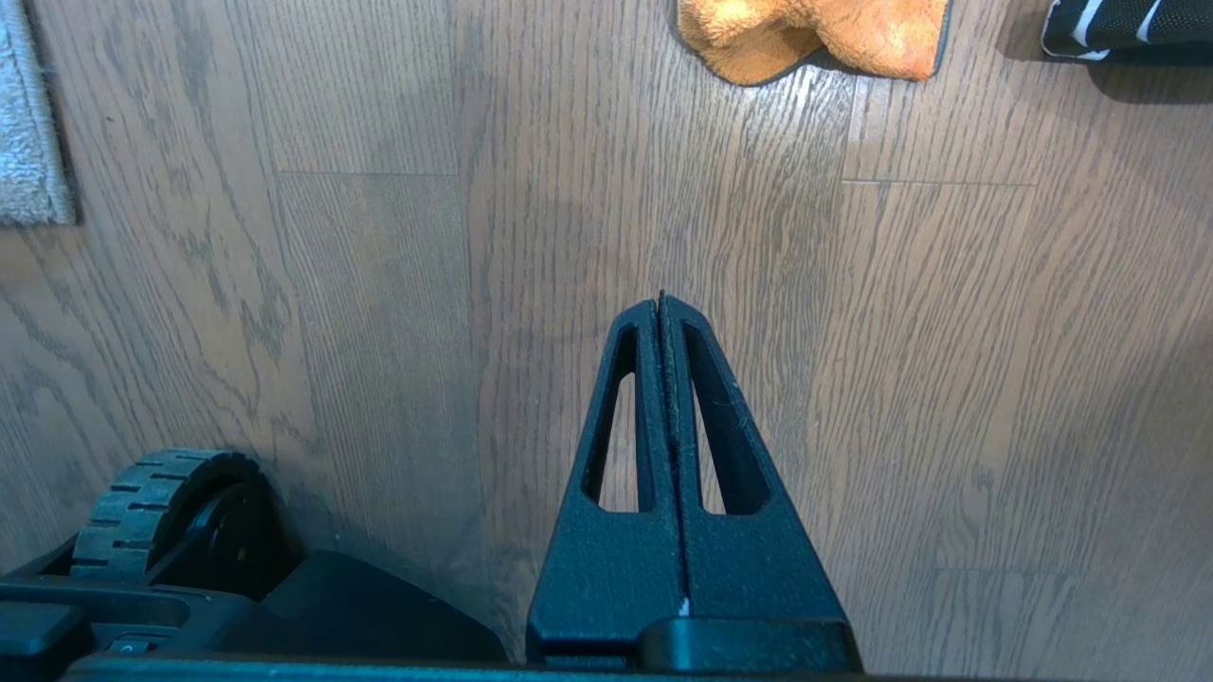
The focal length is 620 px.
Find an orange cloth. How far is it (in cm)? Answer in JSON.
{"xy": [751, 36], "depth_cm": 34.1}
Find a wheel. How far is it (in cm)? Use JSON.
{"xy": [145, 510], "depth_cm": 39.8}
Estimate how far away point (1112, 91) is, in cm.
37.9
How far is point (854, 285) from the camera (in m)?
0.429
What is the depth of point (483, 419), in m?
0.476
